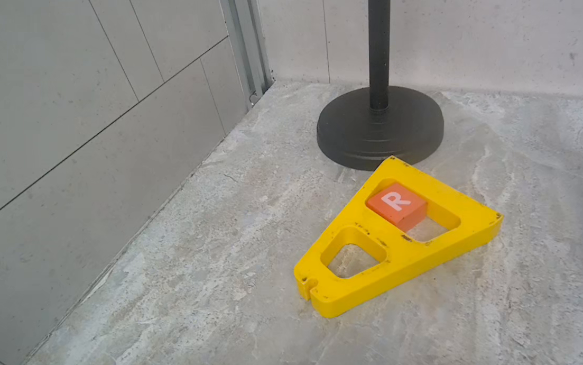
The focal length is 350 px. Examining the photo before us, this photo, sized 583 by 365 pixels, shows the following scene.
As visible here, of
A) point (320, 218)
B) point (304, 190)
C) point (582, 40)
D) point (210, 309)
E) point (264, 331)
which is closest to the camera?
point (264, 331)

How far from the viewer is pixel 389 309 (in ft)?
0.629

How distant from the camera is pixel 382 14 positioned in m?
0.297

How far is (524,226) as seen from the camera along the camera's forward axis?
0.705 feet

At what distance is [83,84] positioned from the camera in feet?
0.959

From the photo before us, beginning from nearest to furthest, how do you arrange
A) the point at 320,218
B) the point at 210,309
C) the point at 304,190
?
the point at 210,309, the point at 320,218, the point at 304,190

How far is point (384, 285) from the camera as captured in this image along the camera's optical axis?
0.645ft

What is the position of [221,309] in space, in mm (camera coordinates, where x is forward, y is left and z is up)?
(218, 42, -74)

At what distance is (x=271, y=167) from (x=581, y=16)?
31.2 centimetres

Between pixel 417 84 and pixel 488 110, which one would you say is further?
pixel 417 84

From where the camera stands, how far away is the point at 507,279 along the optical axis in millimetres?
189

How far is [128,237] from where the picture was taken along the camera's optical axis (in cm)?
31.7

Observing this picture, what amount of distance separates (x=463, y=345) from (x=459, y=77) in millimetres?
293

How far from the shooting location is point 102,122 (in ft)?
0.996

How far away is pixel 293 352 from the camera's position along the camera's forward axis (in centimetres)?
18.6

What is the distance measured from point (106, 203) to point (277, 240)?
0.483 ft

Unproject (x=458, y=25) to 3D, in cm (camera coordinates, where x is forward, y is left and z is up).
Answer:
(36.4, -17.0, 14.6)

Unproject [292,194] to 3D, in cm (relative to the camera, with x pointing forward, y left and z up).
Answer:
(28.9, -0.2, -1.1)

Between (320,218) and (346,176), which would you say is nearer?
(320,218)

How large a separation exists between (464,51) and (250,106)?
0.246m

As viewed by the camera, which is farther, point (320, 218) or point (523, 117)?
point (523, 117)

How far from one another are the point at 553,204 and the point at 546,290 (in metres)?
0.072

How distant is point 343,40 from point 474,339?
34.5cm
